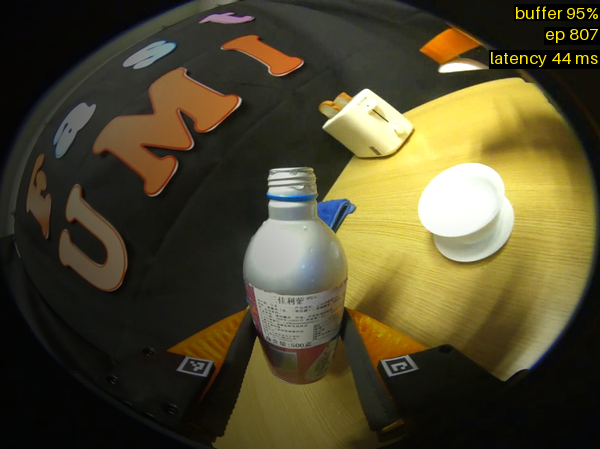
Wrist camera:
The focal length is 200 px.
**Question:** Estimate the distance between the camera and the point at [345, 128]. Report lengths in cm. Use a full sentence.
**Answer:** From the viewpoint of this photo, the point at [345, 128] is 37.6 centimeters away.

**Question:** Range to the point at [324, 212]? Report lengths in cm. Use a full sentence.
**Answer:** The z-distance from the camera to the point at [324, 212] is 40.4 centimeters.

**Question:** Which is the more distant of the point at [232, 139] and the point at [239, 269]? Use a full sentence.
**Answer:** From the camera's viewpoint, the farther of the point at [232, 139] and the point at [239, 269] is the point at [239, 269].

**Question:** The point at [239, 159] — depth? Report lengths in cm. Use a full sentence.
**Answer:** The estimated depth of the point at [239, 159] from the camera is 40.2 centimeters.

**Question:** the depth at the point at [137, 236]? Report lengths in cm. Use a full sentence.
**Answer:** The point at [137, 236] sits 35.9 centimeters from the camera.

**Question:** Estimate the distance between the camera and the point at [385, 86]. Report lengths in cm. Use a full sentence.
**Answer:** Looking through the camera, the point at [385, 86] is about 42.5 centimeters away.

